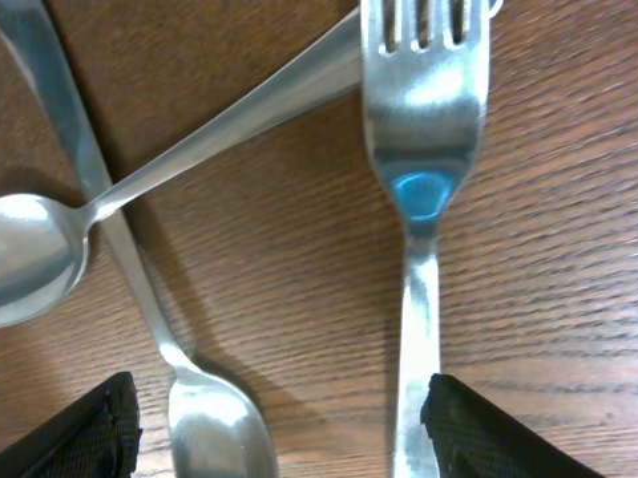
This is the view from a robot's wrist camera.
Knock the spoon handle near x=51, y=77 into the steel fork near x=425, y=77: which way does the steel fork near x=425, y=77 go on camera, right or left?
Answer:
right
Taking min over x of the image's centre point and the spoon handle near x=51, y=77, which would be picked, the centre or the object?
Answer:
the object
